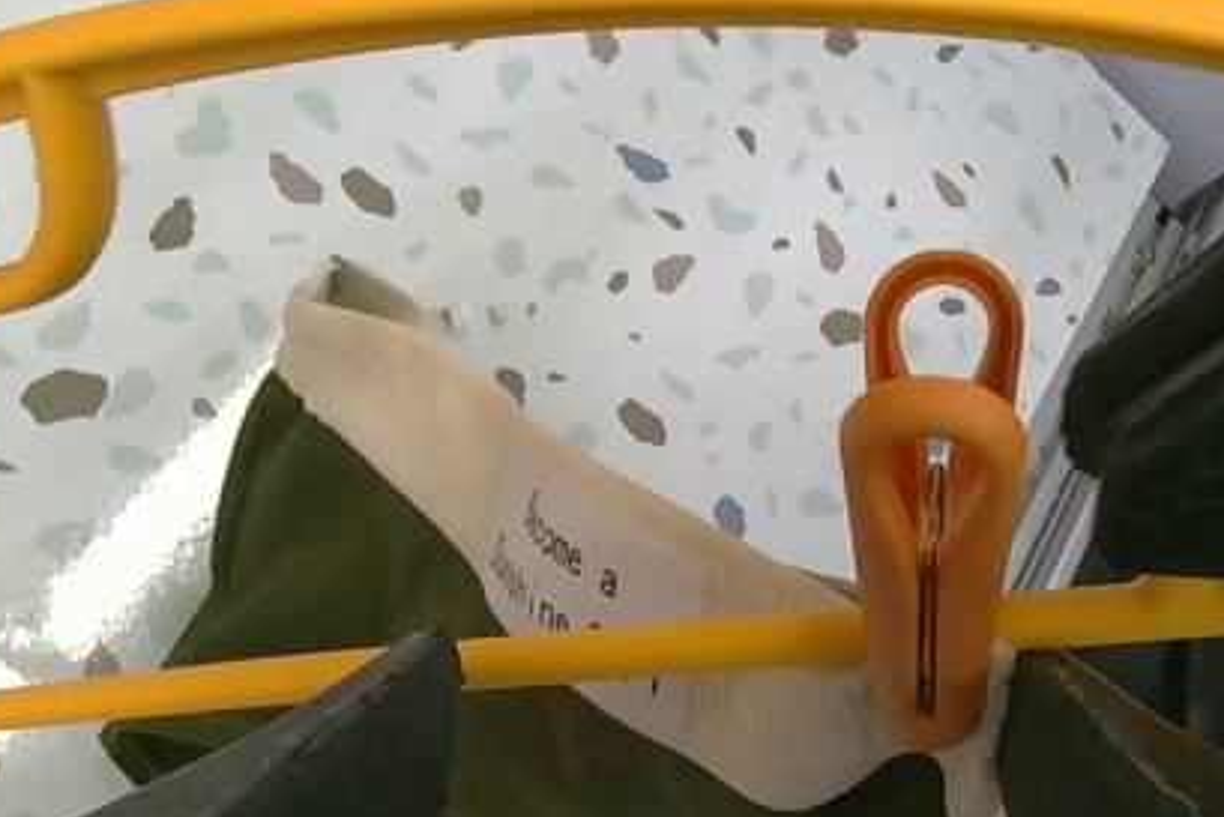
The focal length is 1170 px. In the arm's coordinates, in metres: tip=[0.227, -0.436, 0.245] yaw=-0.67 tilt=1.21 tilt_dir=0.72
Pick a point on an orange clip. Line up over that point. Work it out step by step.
Orange clip: at (935, 522)
Going straight down, the gripper lands at: (726, 647)
Error right in the picture ≈ 0.003 m
Error up in the picture ≈ 0.006 m
Picture right, in the arm's axes = (cos(yaw), sin(yaw)) = (cos(-0.67), sin(-0.67)) = (0.784, -0.621)
Picture up, in the arm's axes = (-sin(yaw), cos(yaw)) = (0.621, 0.784)
Move = error right · picture right + error up · picture up = 0.003 · (0.784, -0.621) + 0.006 · (0.621, 0.784) = (0.006, 0.003) m
Target = tip + move = (0.227, -0.436) + (0.006, 0.003) = (0.233, -0.433) m
Length of the move = √(0.006² + 0.003²) = 0.007 m
Lined up to begin with (within 0.02 m)? 0.007 < 0.02, so yes
